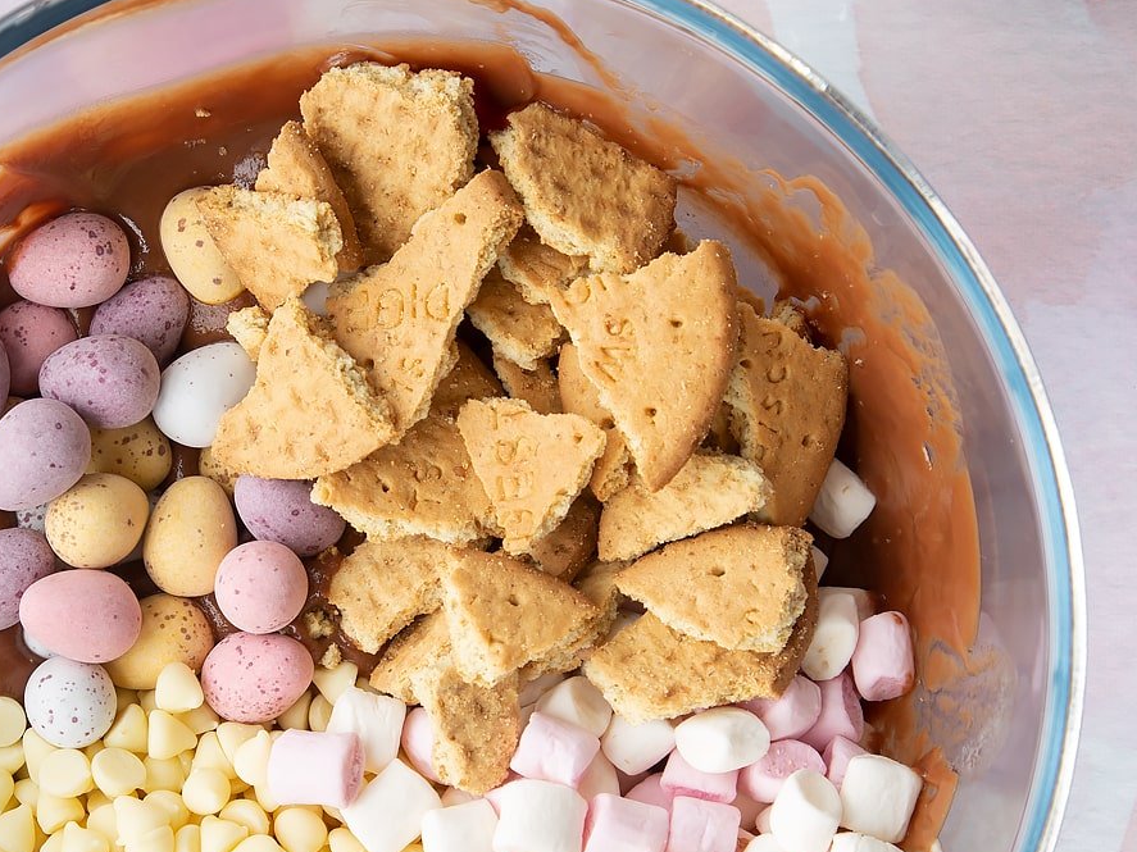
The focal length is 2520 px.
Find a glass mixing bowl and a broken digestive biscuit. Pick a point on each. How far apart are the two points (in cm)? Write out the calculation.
Glass mixing bowl: at (674, 114), depth ≈ 47.4 cm
Broken digestive biscuit: at (658, 352), depth ≈ 45.2 cm
Difference in the image plane ≈ 4.8 cm
Depth difference = 47.4 - 45.2 = 2.2 cm
Total distance = sqrt(difference in the image plane^2 + depth difference^2) = sqrt(4.8^2 + 2.2^2) = 5.3 cm
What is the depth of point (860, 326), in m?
0.478
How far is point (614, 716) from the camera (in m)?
0.482
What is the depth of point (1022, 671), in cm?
45.3
